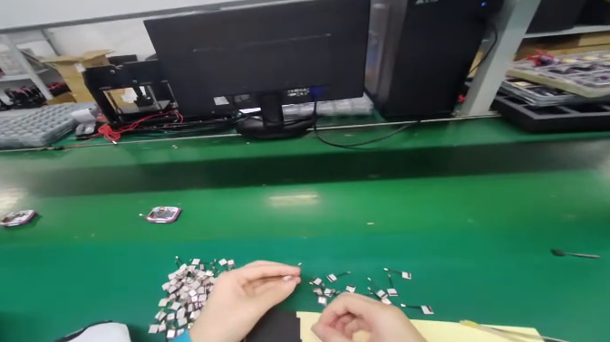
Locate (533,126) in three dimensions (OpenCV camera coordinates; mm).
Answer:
(456, -125, 640)

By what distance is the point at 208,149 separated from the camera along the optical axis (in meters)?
0.613

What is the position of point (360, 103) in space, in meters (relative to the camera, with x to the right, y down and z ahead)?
(0.138, -0.229, 0.729)

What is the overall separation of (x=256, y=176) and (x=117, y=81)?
0.492 m

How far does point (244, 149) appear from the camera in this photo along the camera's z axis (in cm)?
61.6

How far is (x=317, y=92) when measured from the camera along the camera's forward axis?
64.3cm

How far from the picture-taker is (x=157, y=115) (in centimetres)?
68.1

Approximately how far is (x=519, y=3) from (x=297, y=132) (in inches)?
19.51

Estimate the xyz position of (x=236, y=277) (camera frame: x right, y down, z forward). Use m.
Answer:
(-0.069, 0.138, 0.283)

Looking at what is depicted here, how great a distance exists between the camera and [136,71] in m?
0.616

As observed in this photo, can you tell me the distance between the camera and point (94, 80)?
606mm

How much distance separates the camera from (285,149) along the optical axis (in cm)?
61.2

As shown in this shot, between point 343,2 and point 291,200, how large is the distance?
19.95 inches

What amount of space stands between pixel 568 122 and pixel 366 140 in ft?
1.272

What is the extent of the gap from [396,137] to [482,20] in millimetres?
319

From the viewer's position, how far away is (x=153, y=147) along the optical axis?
64.1cm

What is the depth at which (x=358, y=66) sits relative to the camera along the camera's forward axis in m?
0.622
